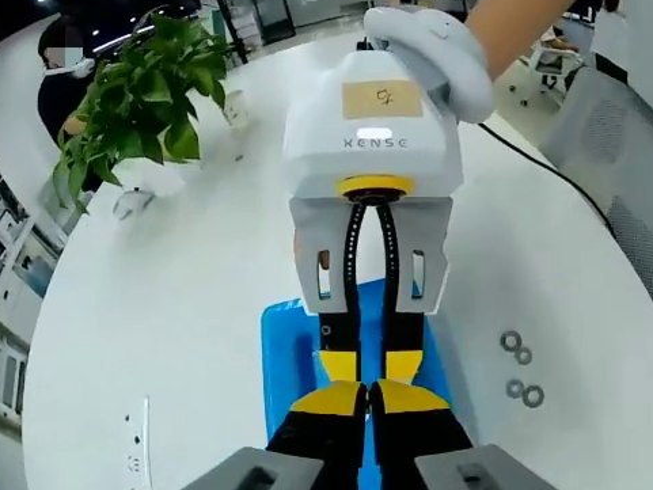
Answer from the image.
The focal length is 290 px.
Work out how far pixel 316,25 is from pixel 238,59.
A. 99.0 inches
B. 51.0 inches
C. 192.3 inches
C

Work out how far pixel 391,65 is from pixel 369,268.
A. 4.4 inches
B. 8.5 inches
B

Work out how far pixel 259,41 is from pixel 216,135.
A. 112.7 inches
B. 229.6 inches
B

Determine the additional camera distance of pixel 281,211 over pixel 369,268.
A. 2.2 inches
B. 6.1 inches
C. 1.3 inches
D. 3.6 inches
D

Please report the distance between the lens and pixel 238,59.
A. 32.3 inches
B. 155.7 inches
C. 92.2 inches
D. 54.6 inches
D

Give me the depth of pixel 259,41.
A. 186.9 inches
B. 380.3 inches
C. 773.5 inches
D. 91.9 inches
A

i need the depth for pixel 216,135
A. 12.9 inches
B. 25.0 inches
B

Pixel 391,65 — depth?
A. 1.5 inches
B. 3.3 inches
B

